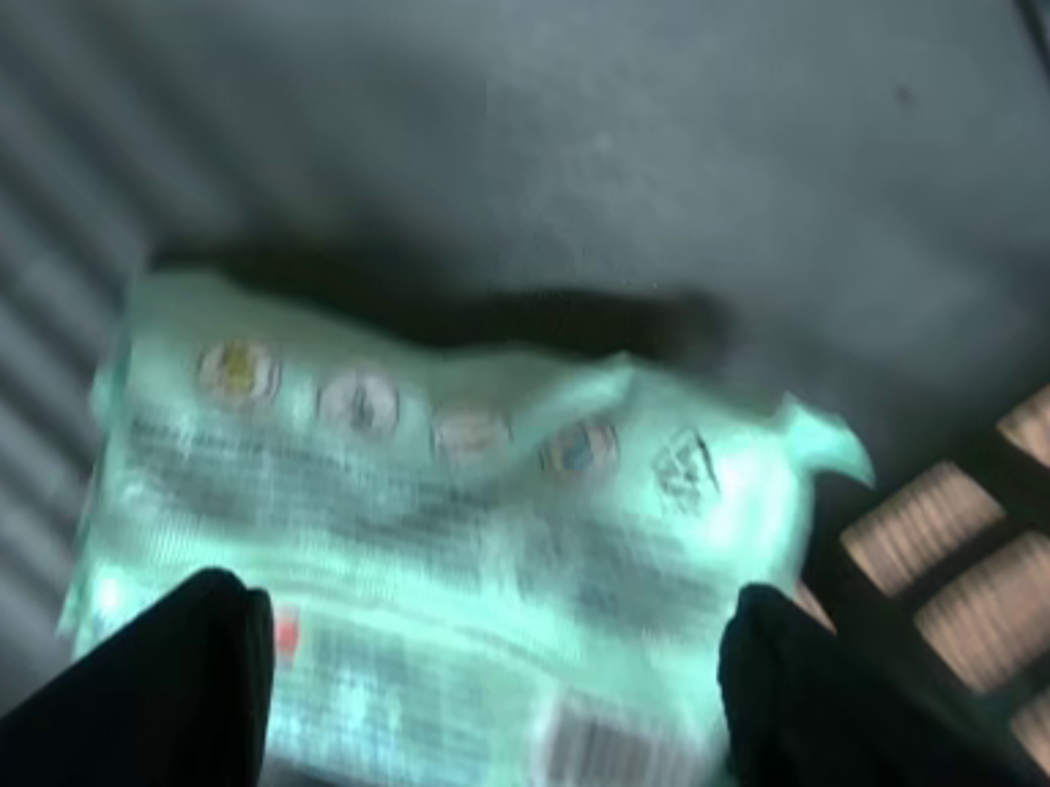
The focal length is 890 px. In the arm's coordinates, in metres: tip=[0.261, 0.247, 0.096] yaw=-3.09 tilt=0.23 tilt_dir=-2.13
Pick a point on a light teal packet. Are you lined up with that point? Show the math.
Light teal packet: at (501, 515)
Spot straight below the gripper: (447, 459)
Gap right in the image ≈ 0.008 m
Gap up in the image ≈ -0.008 m
Image right, in the arm's axes = (cos(yaw), sin(yaw)) = (cos(-3.09), sin(-3.09)) = (-0.999, -0.052)
Image up, in the arm's axes = (-sin(yaw), cos(yaw)) = (0.052, -0.999)
Move = gap right × image right + gap up × image up = 0.008 × (-0.999, -0.052) + (-0.008) × (0.052, -0.999) = (-0.008, 0.008) m
Goal = tip + move = (0.261, 0.247) + (-0.008, 0.008) = (0.253, 0.255) m
Length of the move = √((-0.008)² + 0.008²) = 0.011 m
Lined up (within 0.02 m)? 0.011 < 0.02, so yes
